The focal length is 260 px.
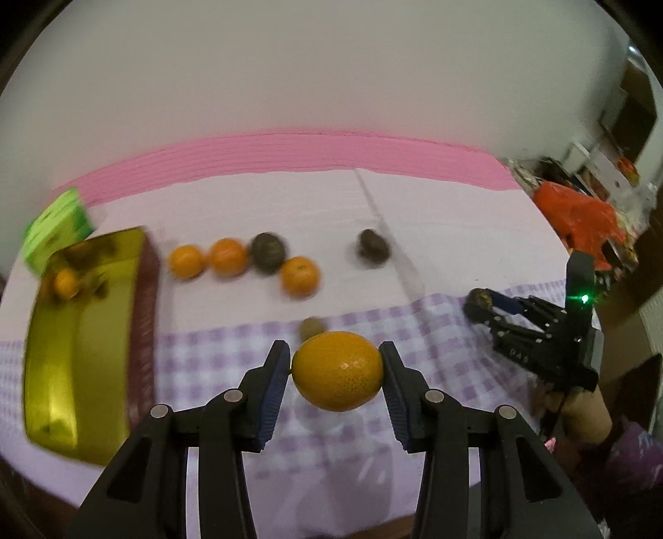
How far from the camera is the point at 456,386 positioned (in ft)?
0.686

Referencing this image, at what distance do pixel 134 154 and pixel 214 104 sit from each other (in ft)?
0.672

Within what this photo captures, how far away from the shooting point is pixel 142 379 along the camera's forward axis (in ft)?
0.504

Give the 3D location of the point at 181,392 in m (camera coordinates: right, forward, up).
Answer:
(-0.132, 0.179, -0.098)

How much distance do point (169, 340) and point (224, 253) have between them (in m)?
0.101

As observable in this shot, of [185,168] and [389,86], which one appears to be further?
[389,86]

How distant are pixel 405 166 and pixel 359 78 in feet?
0.653

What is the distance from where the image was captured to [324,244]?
0.295 m

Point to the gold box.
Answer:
[79,344]

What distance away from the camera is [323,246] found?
29.2cm

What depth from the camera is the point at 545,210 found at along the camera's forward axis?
0.479 m

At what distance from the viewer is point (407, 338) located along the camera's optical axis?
0.801 ft

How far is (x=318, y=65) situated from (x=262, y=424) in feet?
1.661

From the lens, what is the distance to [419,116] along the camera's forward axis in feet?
1.513

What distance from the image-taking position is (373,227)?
320 mm

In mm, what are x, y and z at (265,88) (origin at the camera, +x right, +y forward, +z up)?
(-121, 353, 347)

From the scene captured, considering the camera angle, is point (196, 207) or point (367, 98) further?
point (367, 98)

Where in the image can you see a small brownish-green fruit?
[311,328]

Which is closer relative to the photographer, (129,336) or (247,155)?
(129,336)

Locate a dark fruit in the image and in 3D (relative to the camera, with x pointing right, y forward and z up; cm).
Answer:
(269, 252), at (-6.3, 24.6, 2.8)

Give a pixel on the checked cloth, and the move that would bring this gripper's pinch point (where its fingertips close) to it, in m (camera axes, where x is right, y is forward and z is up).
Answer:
[207, 365], offset (-0.110, 0.067, -0.040)
